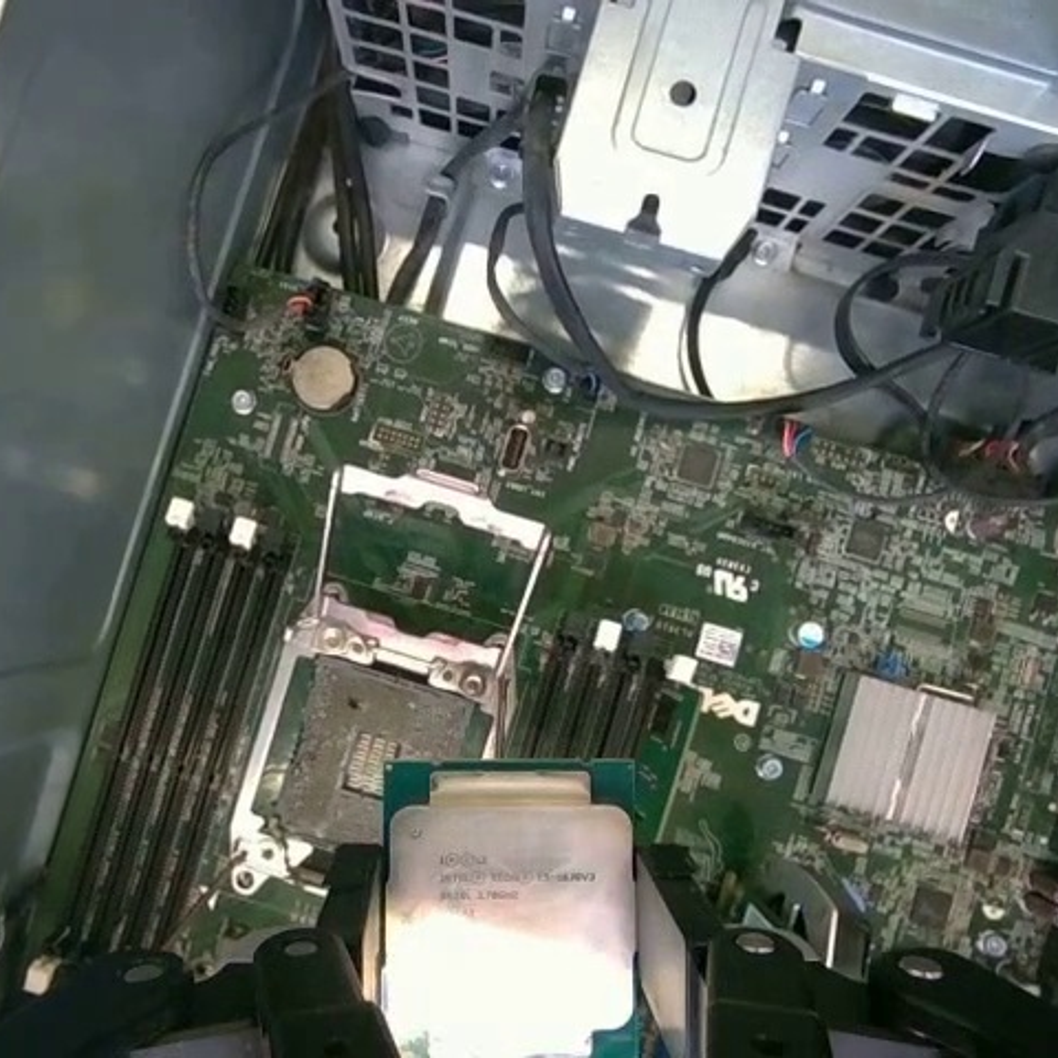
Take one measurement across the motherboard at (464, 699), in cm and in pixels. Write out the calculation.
Actual size ≈ 30.1 cm
Endpoints: (130, 601), (1039, 869)
Size in pixels = sqrt((1039 - 130)^2 + (869 - 601)^2) = 948 px
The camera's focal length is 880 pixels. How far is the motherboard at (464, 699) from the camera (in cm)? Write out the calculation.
Depth = focal length * actual size / size in pixels = 880 * 30.1 / 948 = 27.9 cm
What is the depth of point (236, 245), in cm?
28.4
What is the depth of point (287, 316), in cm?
28.4
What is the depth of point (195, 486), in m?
0.283
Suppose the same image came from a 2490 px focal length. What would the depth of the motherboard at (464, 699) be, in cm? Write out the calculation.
Depth = focal length * actual size / size in pixels = 2490 * 30.1 / 948 = 79.1 cm
